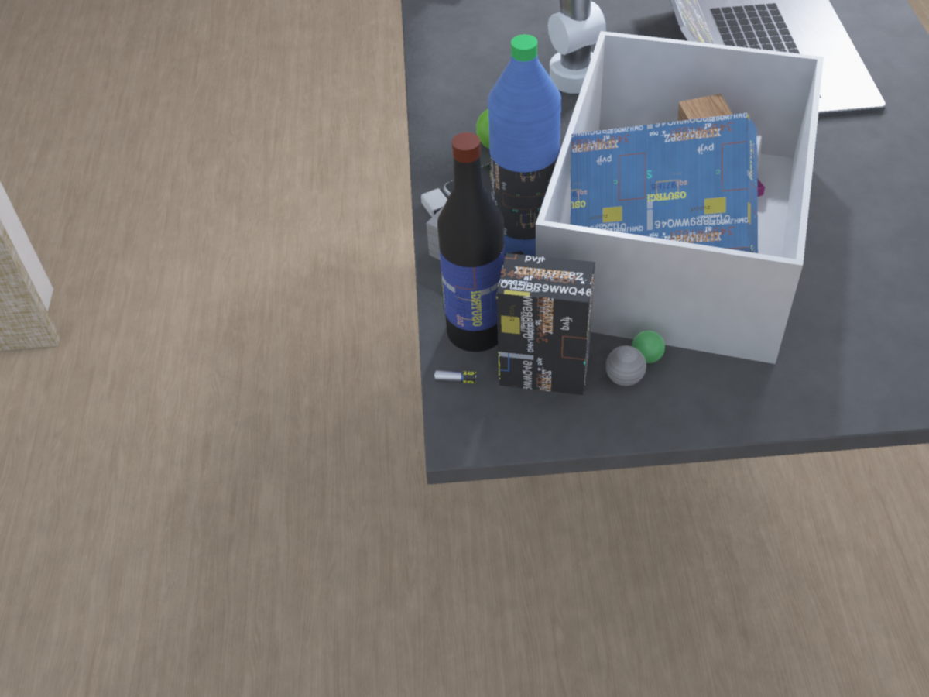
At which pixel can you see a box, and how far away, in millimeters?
(670,181), 1264 millimeters

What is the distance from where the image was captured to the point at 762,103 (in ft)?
4.849

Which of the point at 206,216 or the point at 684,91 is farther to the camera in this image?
the point at 206,216

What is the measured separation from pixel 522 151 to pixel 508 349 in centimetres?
24.6

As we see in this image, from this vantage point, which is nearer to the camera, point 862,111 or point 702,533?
point 862,111

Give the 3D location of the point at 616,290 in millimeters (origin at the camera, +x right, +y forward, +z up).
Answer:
(182, 1270, 70)

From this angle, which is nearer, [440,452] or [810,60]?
[440,452]

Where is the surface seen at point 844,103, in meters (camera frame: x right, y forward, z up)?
(0.572, 1.594, 0.369)

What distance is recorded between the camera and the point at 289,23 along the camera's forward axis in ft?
10.791

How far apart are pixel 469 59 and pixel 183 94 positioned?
1597 millimetres

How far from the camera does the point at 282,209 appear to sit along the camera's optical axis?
2731 mm

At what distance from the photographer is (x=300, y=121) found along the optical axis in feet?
9.735

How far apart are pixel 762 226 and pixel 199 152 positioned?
187.8 cm

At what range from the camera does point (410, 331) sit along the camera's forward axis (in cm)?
243.9

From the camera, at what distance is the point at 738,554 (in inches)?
79.91

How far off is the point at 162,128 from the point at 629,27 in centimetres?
164.8

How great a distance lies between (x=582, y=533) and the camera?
2.075 m

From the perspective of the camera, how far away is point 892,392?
1.256 metres
